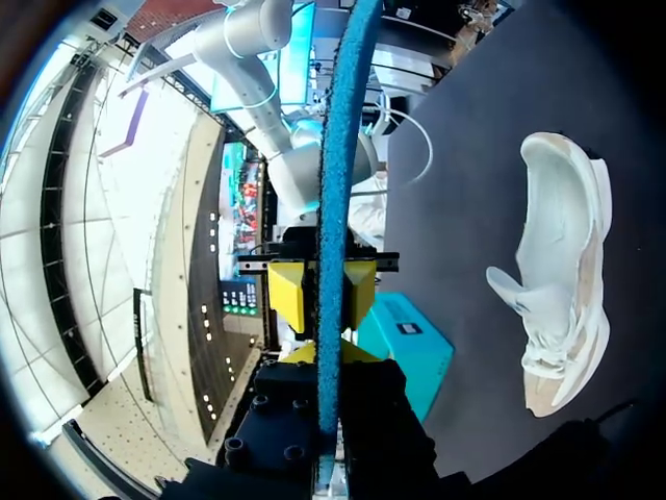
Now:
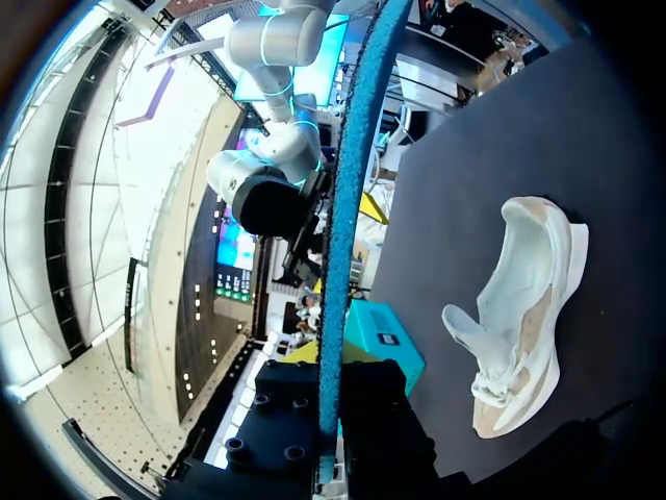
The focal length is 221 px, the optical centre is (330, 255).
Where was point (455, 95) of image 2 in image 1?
[431, 75]
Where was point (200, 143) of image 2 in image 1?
[185, 165]
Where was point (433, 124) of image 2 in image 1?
[414, 106]
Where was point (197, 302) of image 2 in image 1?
[206, 323]
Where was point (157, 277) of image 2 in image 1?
[163, 304]
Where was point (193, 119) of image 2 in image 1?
[174, 141]
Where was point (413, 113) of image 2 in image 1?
[392, 99]
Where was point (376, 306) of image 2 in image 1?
[389, 297]
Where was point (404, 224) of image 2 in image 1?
[405, 207]
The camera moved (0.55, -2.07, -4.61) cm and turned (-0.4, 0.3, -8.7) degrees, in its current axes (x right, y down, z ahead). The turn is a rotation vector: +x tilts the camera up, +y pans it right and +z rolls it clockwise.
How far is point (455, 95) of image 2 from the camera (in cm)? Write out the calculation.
In image 1: (431, 75)
Lens distortion: too large to triangulate
Depth by eye ~ 130.4 cm
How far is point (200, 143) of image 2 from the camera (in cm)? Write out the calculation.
In image 1: (185, 165)
Lens distortion: too large to triangulate
Depth by eye ~ 419.1 cm
